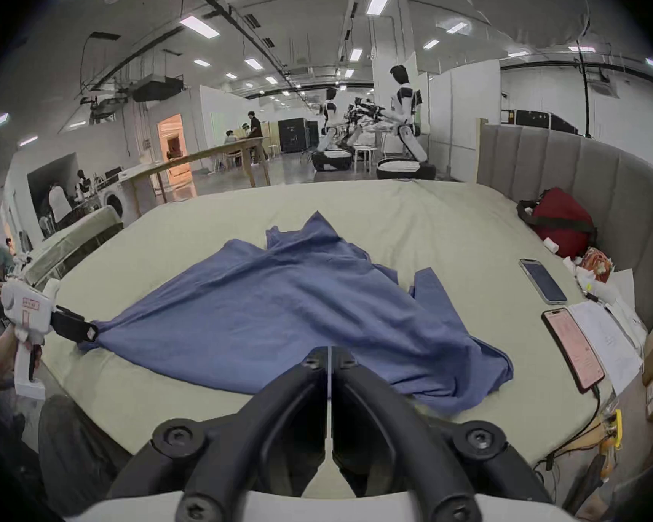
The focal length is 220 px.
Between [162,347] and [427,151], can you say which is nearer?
[162,347]

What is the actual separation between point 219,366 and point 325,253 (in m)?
0.27

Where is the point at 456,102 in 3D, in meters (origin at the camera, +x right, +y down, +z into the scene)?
(1.826, -2.238, 2.144)

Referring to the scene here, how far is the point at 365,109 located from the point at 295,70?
20.160 feet

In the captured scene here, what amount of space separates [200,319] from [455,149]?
348.9 cm

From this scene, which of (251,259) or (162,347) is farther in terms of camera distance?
(251,259)

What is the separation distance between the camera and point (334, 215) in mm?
627

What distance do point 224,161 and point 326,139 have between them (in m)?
4.23

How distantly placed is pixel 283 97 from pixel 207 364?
8.27m

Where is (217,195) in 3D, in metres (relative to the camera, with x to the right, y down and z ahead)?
(-0.598, -0.356, 1.061)

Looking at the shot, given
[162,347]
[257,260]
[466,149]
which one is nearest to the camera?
[162,347]

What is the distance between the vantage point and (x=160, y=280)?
1.323ft

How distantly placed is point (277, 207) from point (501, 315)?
2.335 feet

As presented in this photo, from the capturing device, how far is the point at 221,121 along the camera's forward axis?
585.8 centimetres

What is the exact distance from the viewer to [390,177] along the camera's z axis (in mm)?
2284

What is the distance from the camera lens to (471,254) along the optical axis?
0.40 m

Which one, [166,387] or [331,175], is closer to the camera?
[166,387]

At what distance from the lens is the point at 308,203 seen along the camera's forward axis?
2.492ft

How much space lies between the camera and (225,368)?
0.23 metres

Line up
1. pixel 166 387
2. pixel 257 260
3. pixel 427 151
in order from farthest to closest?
pixel 427 151
pixel 257 260
pixel 166 387

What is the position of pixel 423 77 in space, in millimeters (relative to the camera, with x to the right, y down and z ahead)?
(1787, -3403, 2766)

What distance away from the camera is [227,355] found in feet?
0.80

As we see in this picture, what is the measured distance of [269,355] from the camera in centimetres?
24.3
